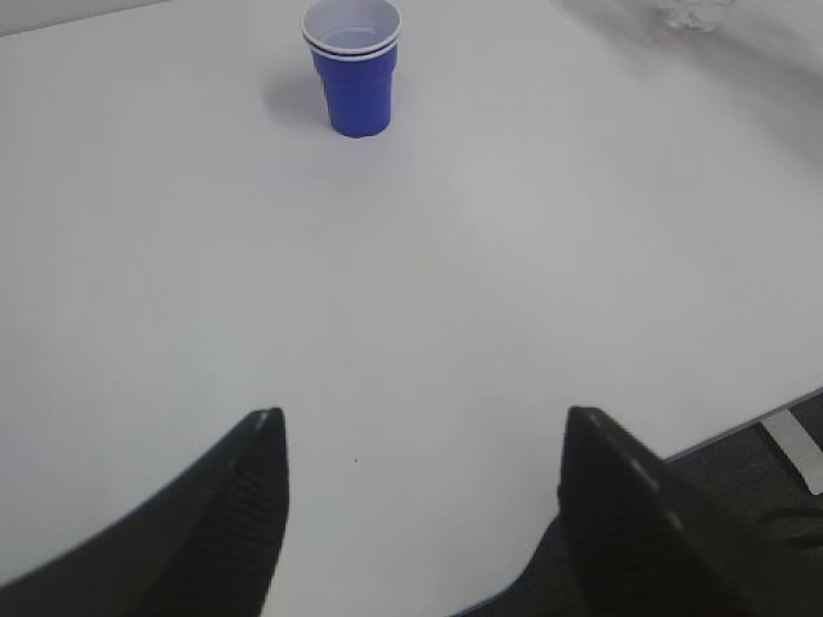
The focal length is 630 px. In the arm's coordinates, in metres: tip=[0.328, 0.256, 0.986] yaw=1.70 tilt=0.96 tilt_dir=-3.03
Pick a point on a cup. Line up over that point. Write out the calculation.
Cup: pixel (350, 35)
Spot straight below the gripper: (405, 616)
Gap right in the image ≈ -0.048 m
Gap up in the image ≈ 0.384 m
Image right, in the arm's axes = (cos(yaw), sin(yaw)) = (cos(1.70), sin(1.70)) = (-0.129, 0.992)
Image up, in the arm's axes = (-sin(yaw), cos(yaw)) = (-0.992, -0.129)
Move = gap right × image right + gap up × image up = -0.048 × (-0.129, 0.992) + 0.384 × (-0.992, -0.129) = (-0.375, -0.097) m
New position = tip + move = (0.328, 0.256) + (-0.375, -0.097) = (-0.047, 0.159) m
Length of the move = √((-0.375)² + (-0.097)²) = 0.387 m
Lined up already (within 0.02 m)? 0.387 ≥ 0.02, so no
